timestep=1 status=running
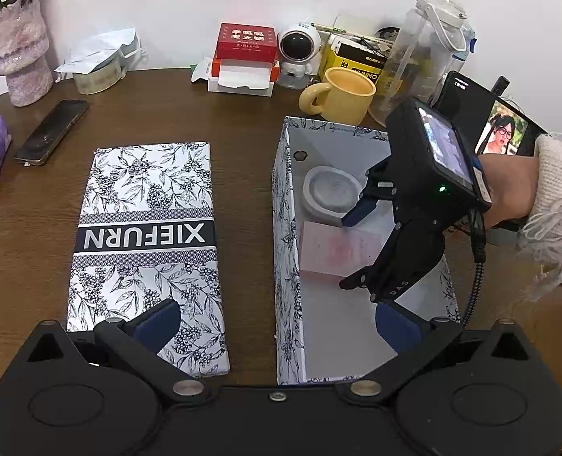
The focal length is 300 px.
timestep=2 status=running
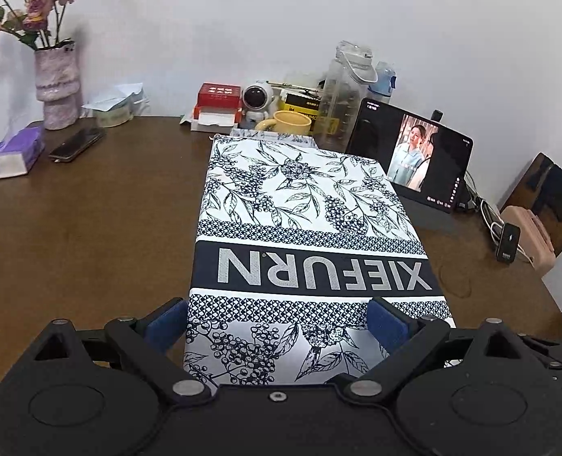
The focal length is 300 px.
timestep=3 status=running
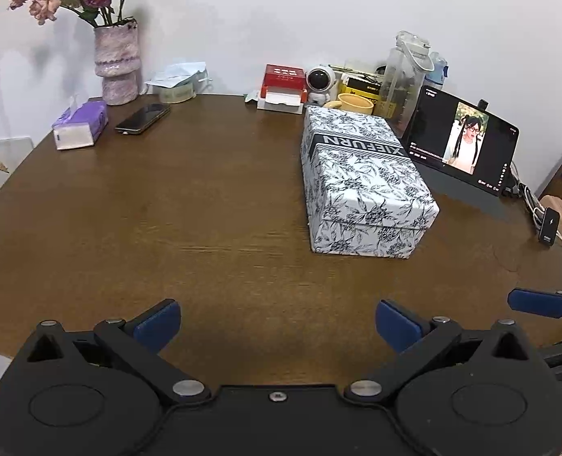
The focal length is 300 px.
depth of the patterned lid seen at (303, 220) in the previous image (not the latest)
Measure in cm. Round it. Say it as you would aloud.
Sixteen centimetres.
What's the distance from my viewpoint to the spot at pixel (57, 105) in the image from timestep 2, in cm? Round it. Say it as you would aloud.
Fifty-seven centimetres.
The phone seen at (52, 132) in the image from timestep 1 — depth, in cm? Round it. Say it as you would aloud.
Thirty-seven centimetres.
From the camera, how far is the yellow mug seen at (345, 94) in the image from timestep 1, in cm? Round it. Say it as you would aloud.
Forty-four centimetres.
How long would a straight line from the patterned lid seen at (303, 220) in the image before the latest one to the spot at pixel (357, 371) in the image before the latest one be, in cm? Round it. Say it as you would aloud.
Eight centimetres.
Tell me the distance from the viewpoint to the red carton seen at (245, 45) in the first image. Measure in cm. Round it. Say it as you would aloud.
Forty-three centimetres.
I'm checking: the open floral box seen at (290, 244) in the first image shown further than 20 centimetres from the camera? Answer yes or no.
Yes.
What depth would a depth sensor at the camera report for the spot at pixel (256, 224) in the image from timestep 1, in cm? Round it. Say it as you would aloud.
Thirty-six centimetres.
